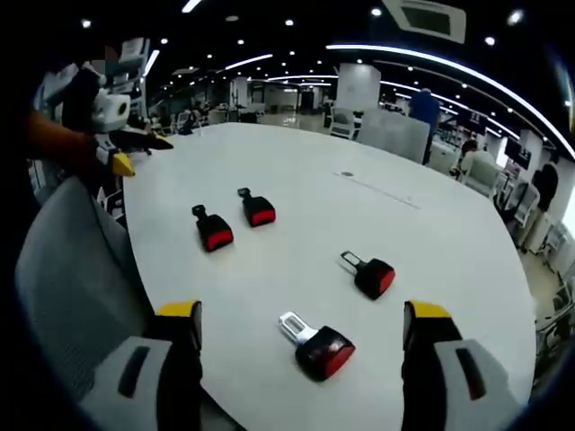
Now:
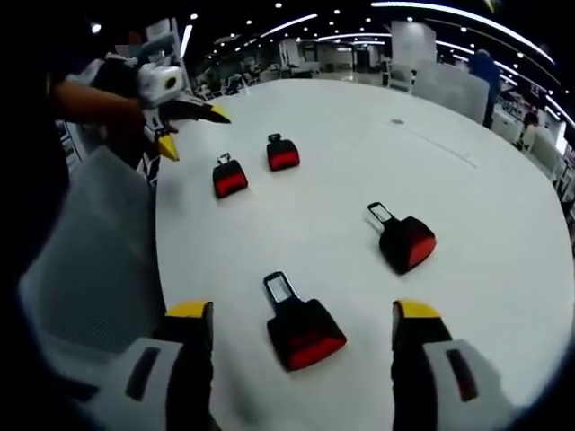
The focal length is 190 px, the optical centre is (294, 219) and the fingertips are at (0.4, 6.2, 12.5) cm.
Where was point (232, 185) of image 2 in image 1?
[220, 240]
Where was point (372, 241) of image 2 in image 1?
[348, 280]
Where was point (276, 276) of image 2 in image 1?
[288, 315]
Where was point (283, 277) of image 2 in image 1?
[294, 315]
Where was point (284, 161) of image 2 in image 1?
[263, 218]
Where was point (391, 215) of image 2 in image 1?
[359, 260]
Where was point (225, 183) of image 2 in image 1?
[215, 239]
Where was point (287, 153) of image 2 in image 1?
[265, 211]
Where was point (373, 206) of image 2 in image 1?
[344, 255]
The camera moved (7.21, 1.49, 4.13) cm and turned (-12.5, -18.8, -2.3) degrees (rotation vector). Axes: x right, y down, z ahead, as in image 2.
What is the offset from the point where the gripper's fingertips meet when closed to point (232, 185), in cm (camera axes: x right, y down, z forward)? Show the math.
Same point in image 1: (220, 240)
Lens distortion: small
Corrected for the turn = (220, 240) rotated by (12.5, 18.8, 2.3) degrees = (286, 196)
Shift in x = 286 - 232 = 54 px
Pixels from centre = 286 - 294 = -8 px
Depth = (focal length * move right - pixels from centre * move ahead) / shift = (190 * 7.21 - (-8) * 4.13) / 54 = (1369.9 - (-33.04)) / 54 = 1402.94 / 54 = 26.0 cm
Right of the camera ~ -8.9 cm
Down from the camera ~ -4.9 cm
From the fingertips = (right, down, depth) - fingertips = (-8.9, -4.9, 26.0) - (0.4, 6.2, 12.5) = (-9.3, -11.1, 13.5) cm
Would the fingertips close on that exact spot? no
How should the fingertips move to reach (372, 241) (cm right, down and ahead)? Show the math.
Same point in image 1: (348, 280)
Lens distortion: small
Corrected for the turn = (348, 280) rotated by (12.5, 18.8, 2.3) degrees = (418, 246)
Shift in x = 418 - 372 = 46 px
Pixels from centre = 418 - 294 = 124 px
Depth = (focal length * move right - pixels from centre * move ahead) / shift = (190 * 7.21 - 124 * 4.13) / 46 = (1369.9 - 512.12) / 46 = 857.78 / 46 = 18.6 cm
Right of the camera ~ 8.2 cm
Down from the camera ~ 2.3 cm
From the fingertips = (right, down, depth) - fingertips = (8.2, 2.3, 18.6) - (0.4, 6.2, 12.5) = (7.8, -3.9, 6.1) cm
Would the fingertips close on that exact spot? no
